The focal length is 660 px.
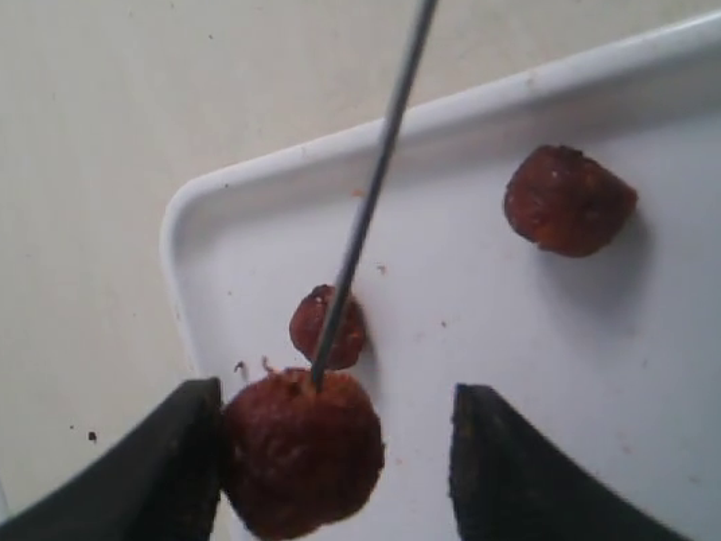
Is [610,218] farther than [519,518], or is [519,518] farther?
[610,218]

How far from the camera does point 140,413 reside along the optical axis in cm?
28.7

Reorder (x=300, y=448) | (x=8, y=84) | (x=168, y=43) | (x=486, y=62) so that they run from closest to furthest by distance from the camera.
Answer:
(x=300, y=448), (x=486, y=62), (x=168, y=43), (x=8, y=84)

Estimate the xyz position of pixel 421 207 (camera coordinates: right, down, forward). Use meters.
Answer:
(0.017, -0.018, 0.185)

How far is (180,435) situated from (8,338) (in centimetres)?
29.1

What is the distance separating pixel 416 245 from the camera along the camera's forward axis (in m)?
0.189

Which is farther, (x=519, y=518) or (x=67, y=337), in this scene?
(x=67, y=337)

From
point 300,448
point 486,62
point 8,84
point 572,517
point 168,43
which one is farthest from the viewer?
point 8,84

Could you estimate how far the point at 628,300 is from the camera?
0.160 metres

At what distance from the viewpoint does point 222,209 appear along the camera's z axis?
0.226 meters

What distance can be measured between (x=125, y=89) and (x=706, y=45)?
195 mm

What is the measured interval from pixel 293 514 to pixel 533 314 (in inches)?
3.53

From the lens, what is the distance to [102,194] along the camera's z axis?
0.269 m

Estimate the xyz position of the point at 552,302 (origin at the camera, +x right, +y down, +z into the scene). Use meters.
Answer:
(0.048, 0.008, 0.170)

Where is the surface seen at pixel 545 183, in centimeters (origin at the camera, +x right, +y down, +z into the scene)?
(4.0, -1.9, 14.4)

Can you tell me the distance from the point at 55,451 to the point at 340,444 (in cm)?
27.8

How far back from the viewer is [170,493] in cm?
8.9

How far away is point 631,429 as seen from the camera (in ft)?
0.546

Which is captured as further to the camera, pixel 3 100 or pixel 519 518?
pixel 3 100

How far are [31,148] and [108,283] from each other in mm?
73

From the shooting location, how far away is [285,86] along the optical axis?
0.205m

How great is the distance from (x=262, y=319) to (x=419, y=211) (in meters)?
0.075

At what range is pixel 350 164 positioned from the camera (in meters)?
0.191
